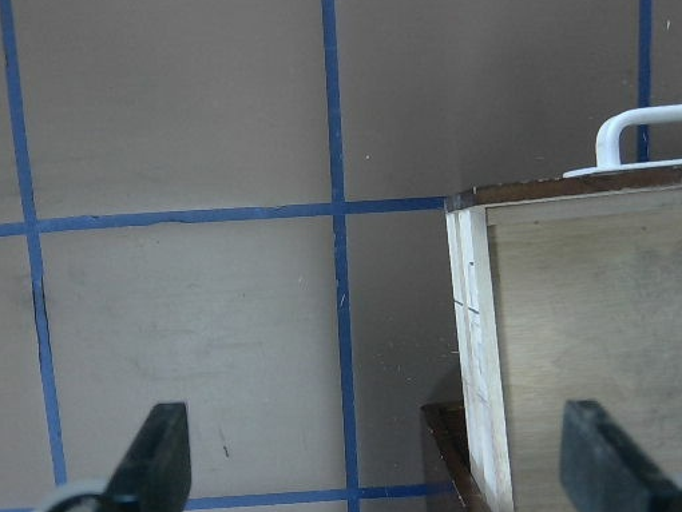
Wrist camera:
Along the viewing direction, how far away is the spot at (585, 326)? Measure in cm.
38.6 centimeters

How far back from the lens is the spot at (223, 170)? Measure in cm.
48.1 centimeters

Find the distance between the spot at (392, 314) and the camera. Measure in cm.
50.0 centimeters

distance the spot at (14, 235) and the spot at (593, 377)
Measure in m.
0.429 meters

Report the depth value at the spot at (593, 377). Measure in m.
0.386 meters

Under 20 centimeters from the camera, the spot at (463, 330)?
nope

